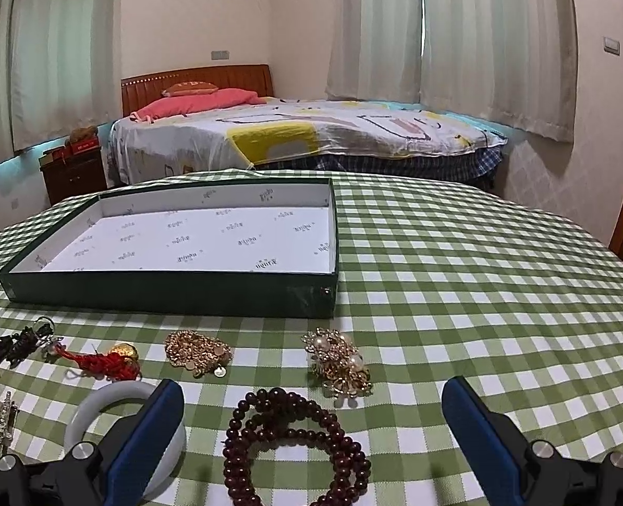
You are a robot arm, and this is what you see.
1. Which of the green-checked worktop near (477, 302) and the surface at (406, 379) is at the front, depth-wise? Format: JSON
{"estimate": "surface at (406, 379)"}
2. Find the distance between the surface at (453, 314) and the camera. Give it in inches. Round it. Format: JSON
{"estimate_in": 8}
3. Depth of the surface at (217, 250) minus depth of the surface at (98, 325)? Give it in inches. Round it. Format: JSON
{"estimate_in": 4}
